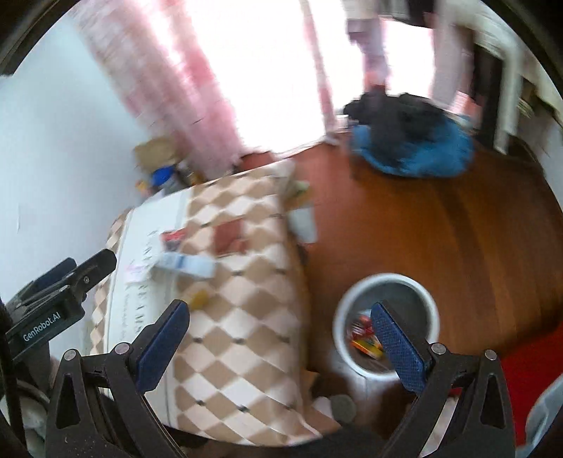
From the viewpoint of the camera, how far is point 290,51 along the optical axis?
62.2 cm

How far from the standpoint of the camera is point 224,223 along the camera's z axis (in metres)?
0.436

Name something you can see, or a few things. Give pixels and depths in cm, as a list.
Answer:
- wooden floor (457, 229): 70.4 cm
- dark red packet (230, 236): 41.6 cm
- red wrapper (173, 236): 46.5 cm
- white round bin (411, 306): 48.6 cm
- blue-and-white packet (188, 263): 38.1 cm
- checkered bed cover (246, 317): 34.1 cm

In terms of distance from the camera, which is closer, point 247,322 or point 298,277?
point 247,322

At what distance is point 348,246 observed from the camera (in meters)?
0.812

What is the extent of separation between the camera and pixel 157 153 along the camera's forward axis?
103.6 centimetres

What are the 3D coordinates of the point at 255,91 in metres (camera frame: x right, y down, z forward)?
(-0.099, -0.617, 0.754)

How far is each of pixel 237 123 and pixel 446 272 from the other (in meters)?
1.150

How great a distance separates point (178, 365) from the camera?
1.064 feet

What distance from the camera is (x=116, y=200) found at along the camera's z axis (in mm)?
908

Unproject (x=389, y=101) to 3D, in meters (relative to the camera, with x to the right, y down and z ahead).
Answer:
(0.468, -0.584, 0.704)

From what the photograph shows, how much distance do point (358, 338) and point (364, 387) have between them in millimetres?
202

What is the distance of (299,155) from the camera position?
110.6cm

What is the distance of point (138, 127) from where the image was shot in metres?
0.940

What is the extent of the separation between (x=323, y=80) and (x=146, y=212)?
847 millimetres

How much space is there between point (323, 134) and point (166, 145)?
853 millimetres

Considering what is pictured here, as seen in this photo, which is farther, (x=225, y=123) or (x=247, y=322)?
(x=225, y=123)

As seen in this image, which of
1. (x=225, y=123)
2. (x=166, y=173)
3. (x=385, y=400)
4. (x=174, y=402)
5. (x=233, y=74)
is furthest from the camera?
(x=166, y=173)
